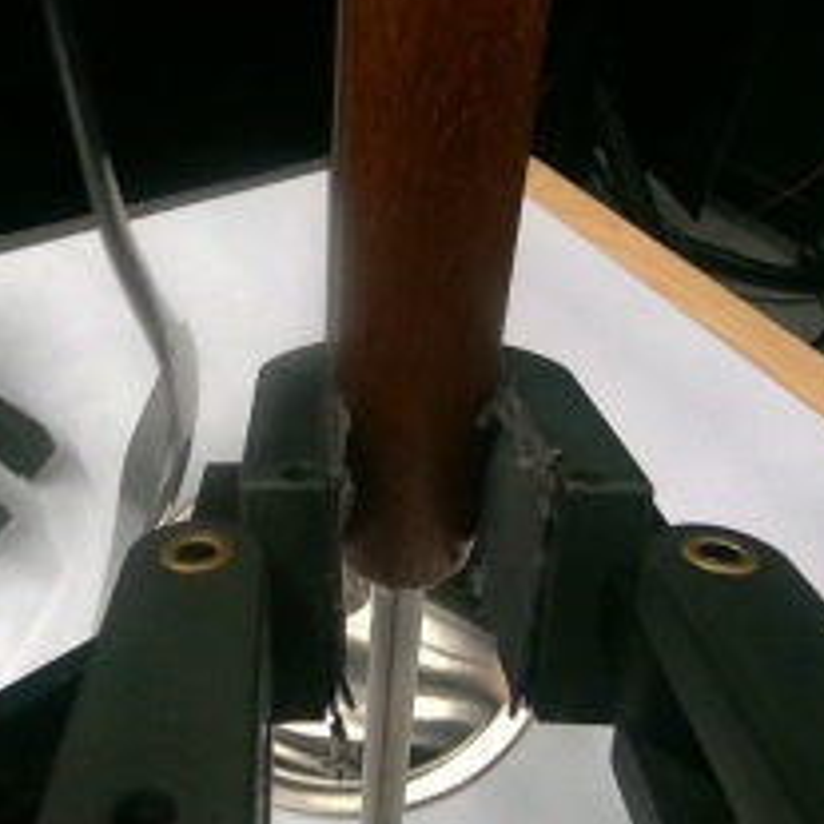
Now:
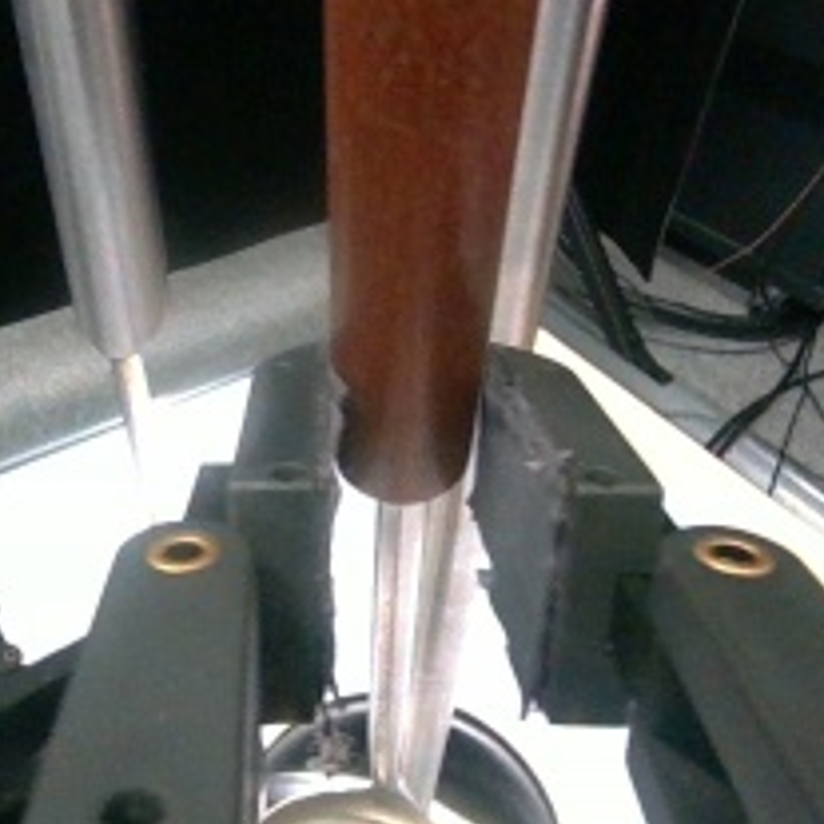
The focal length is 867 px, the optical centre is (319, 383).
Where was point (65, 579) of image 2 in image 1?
[35, 351]
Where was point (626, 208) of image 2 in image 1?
[675, 146]
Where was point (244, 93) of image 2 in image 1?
[285, 6]
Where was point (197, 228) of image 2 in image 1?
[231, 146]
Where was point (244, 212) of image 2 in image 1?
[280, 134]
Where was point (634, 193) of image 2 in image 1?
[682, 124]
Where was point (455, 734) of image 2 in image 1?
hidden
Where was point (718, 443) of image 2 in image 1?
hidden
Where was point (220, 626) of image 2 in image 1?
on the gripper
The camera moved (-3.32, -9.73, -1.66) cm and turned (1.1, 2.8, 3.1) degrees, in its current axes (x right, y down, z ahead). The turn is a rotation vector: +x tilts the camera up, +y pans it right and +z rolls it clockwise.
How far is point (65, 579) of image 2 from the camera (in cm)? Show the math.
Same point in image 1: (35, 351)
Lens distortion: small
Corrected for the turn = (35, 351) rotated by (-1.1, -2.8, -3.1) degrees = (-13, 384)
Shift in y = 384 − 579 = -195 px
Pixels from centre = 384 − 383 = 1 px
Depth = (focal length × move down − pixels from centre × move ahead) / shift = (867 × (-9.73) − 1 × (-1.66)) / (-195) = (-8435.91 − (-1.66)) / (-195) = -8434.25 / (-195) = 43.3 cm
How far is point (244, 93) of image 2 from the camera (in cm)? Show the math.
Same point in image 1: (285, 6)
Lens distortion: small
Corrected for the turn = (285, 6) rotated by (-1.1, -2.8, -3.1) degrees = (223, 28)
Shift in y = 28 − 93 = -65 px
Pixels from centre = 28 − 383 = -355 px
Depth = (focal length × move down − pixels from centre × move ahead) / shift = (867 × (-9.73) − (-355) × (-1.66)) / (-65) = (-8435.91 − 589.3) / (-65) = -9025.21 / (-65) = 138.8 cm
